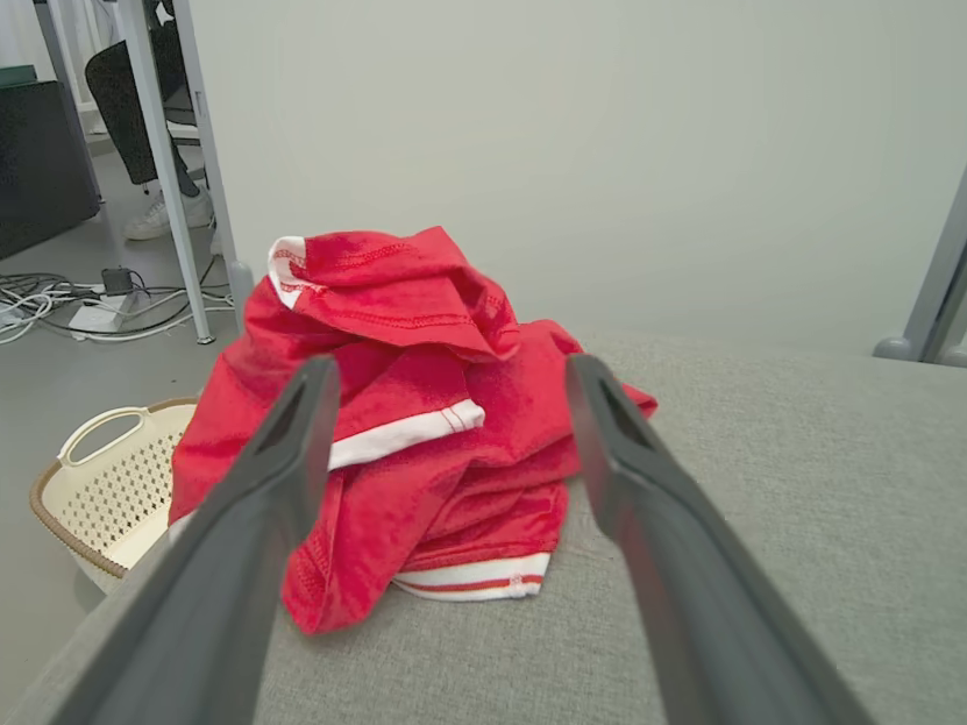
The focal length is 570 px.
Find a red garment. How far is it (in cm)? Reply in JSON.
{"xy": [456, 453], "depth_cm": 25.1}
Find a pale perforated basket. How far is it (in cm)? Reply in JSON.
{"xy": [99, 496], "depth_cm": 70.8}
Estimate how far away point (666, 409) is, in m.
0.360
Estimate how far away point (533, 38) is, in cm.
67.5
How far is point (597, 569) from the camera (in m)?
0.254
